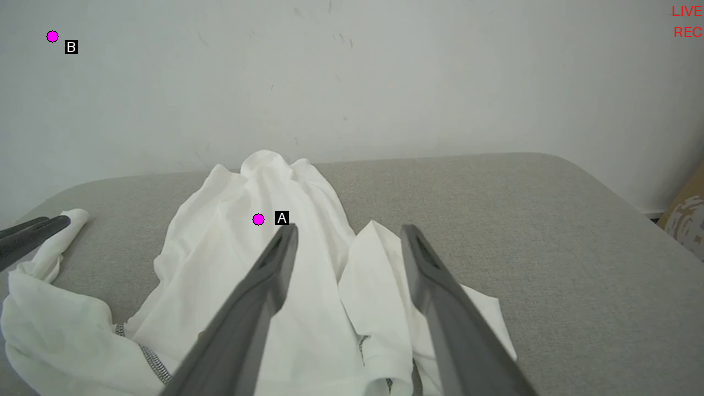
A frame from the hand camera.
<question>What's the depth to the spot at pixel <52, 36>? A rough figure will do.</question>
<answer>~526 millimeters</answer>
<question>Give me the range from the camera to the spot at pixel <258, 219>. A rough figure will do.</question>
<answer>~364 millimeters</answer>
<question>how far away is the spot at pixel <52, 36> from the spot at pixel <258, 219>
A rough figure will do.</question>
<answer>~643 millimeters</answer>
